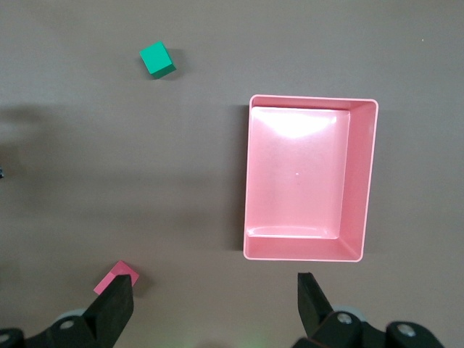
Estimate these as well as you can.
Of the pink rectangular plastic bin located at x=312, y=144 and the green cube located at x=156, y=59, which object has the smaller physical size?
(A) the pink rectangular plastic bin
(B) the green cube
B
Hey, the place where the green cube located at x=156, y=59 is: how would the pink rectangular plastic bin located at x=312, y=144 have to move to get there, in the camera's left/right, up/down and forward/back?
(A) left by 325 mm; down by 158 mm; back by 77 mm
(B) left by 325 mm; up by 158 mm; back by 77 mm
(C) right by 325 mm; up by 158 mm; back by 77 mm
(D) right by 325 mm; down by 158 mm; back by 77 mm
B
